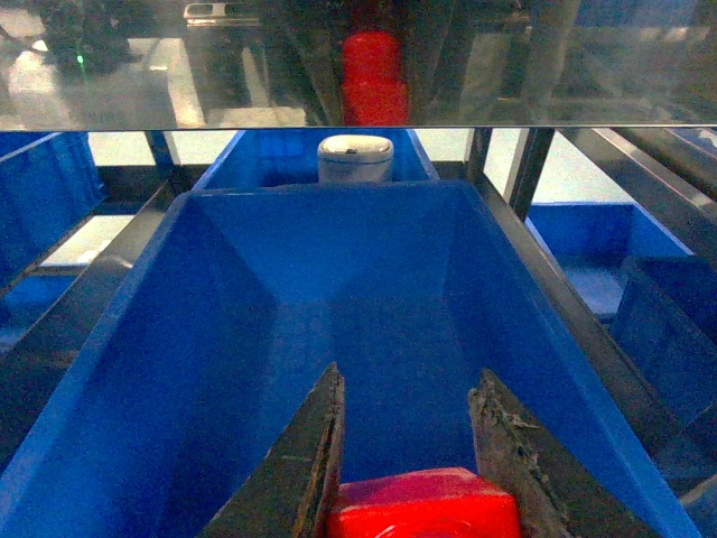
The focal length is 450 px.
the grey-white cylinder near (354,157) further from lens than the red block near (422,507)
Yep.

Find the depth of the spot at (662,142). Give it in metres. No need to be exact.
0.61 metres, roughly.

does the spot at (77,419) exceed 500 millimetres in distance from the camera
Nope.

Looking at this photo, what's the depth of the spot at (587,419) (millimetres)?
Roughly 281 millimetres from the viewpoint.

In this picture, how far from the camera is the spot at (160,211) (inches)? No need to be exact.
I'd say 34 inches.

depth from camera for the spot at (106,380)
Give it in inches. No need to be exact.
Approximately 13 inches.

